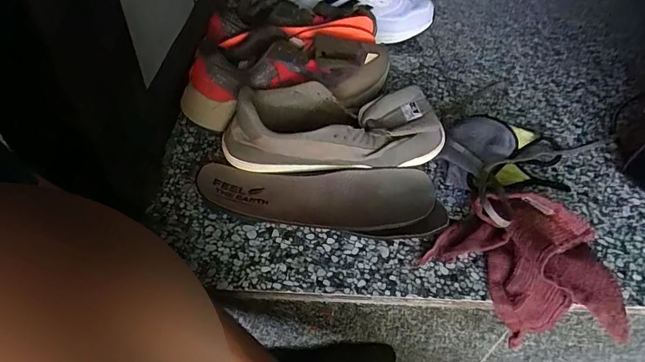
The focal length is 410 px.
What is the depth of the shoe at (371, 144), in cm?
51.9
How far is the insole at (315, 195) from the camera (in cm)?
48.5
